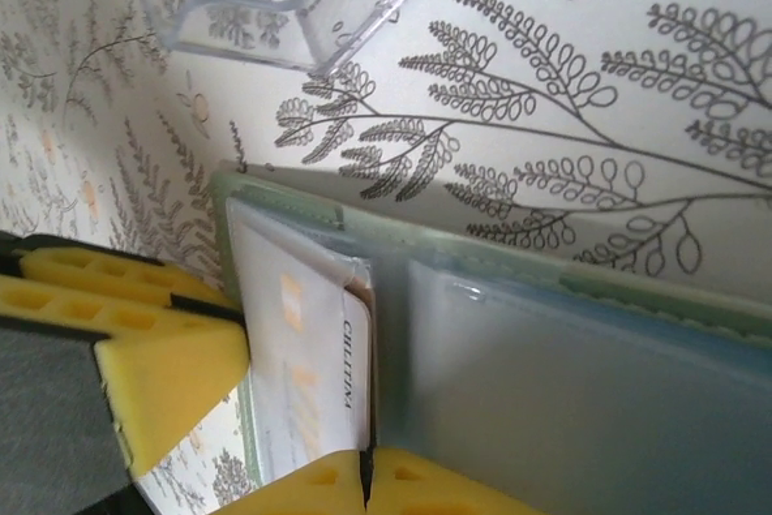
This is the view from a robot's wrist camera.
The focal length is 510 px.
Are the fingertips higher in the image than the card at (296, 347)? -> No.
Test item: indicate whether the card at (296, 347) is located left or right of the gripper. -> From what I can see, left.
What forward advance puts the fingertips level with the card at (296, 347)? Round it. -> It's 0.03 meters.
